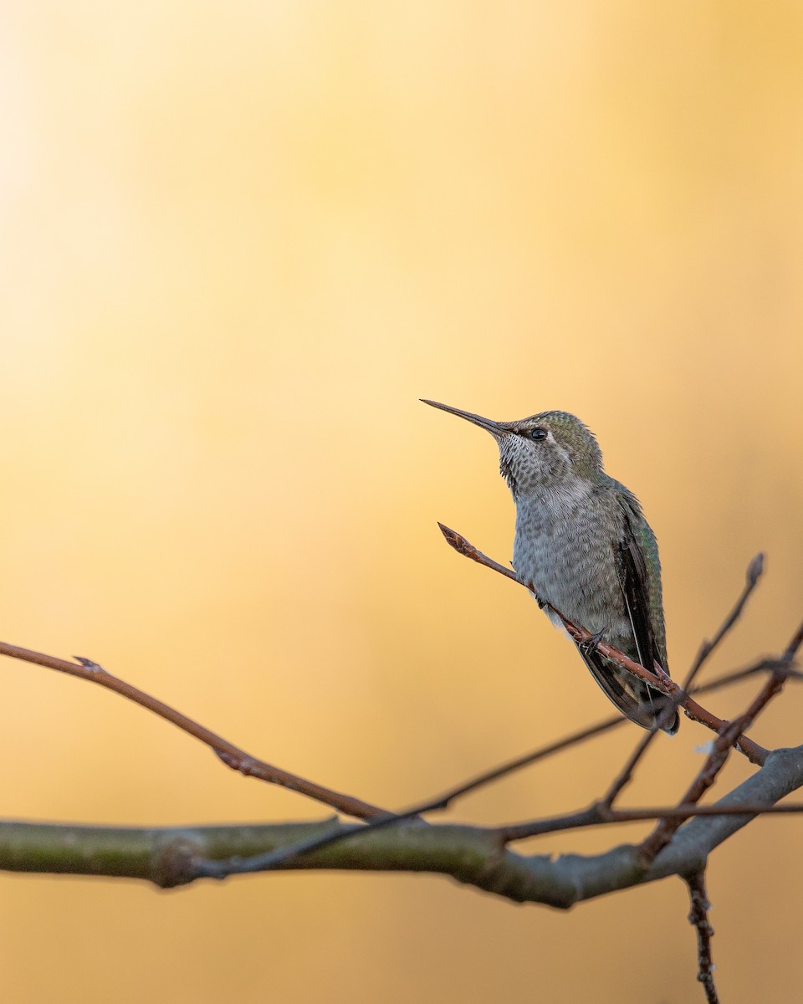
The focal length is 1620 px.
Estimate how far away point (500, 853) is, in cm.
21.6
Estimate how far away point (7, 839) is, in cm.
21.3
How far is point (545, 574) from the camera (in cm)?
38.7
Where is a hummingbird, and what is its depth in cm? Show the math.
Location: (584, 552)
Edges: (524, 420), (668, 733)
Apparent size = √((668 − 524)² + (733 − 420)²) = 345 px
True size ≈ 8.3 cm
Distance = focal length × true size / apparent size = 1620 × 8.3 / 345 = 39.0 cm
